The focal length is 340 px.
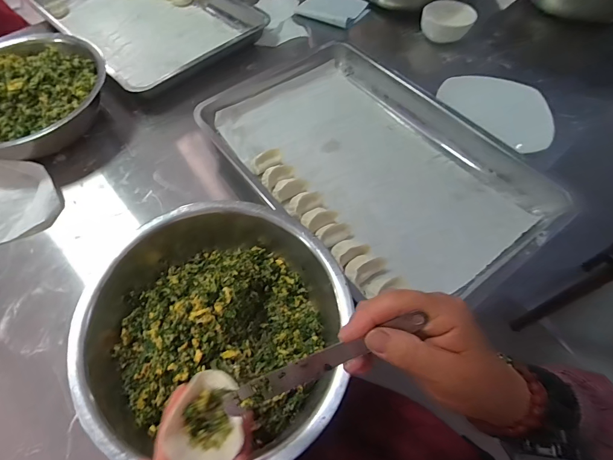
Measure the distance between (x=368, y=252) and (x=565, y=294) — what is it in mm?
714

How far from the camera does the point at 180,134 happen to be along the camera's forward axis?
0.59 metres

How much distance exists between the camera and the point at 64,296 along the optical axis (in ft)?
1.41

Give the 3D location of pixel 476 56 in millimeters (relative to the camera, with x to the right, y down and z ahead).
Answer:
(346, -359, 761)

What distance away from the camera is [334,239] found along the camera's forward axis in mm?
487

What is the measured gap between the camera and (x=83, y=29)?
0.74 m

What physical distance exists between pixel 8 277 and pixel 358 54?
696mm

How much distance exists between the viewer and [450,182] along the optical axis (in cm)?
58.1

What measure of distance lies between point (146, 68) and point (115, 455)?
680mm

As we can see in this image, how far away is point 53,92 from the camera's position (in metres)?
0.51

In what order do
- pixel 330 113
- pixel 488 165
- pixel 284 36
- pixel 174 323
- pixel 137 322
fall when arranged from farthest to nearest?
pixel 284 36, pixel 330 113, pixel 488 165, pixel 137 322, pixel 174 323

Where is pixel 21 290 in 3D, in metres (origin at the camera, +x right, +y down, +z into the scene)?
(-0.390, 0.082, 0.427)

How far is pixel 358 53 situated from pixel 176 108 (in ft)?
1.20

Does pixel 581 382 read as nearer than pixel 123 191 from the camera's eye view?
Yes

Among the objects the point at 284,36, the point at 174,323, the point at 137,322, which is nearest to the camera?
the point at 174,323

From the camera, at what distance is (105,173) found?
0.54 meters

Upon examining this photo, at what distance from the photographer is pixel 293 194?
52.1 cm

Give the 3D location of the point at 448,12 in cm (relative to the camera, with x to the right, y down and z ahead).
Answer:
(29.1, -45.3, 76.0)

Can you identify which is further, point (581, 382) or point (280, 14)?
point (280, 14)

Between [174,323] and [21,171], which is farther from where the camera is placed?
[21,171]

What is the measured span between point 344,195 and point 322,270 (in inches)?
7.42

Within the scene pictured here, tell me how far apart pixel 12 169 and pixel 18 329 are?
0.27 metres

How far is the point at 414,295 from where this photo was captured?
226mm
